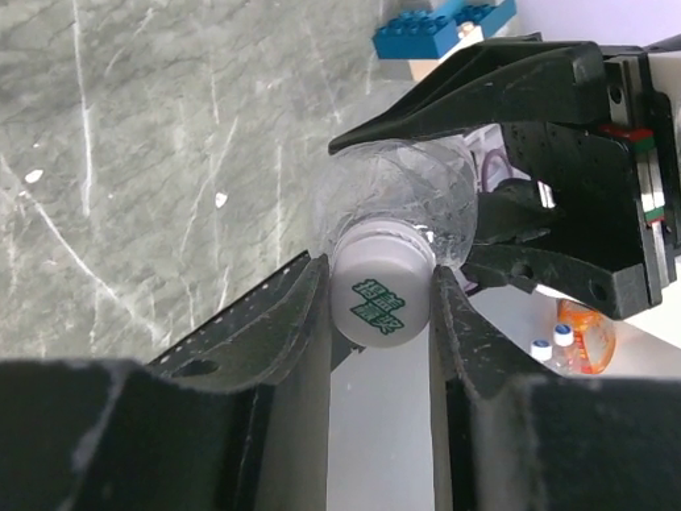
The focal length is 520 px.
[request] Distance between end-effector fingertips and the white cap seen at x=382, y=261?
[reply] 1.4 cm
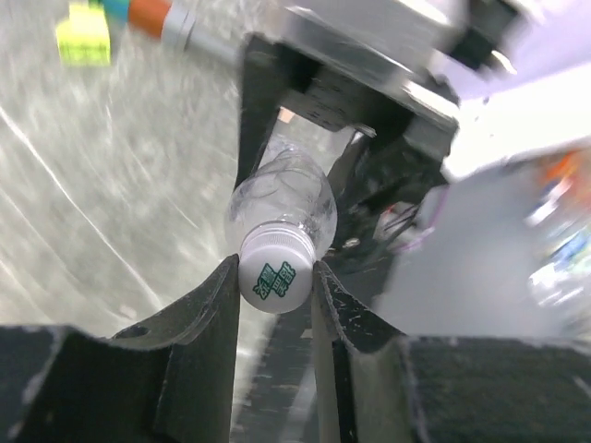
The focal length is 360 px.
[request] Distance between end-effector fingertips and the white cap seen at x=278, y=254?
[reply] 1.4 cm
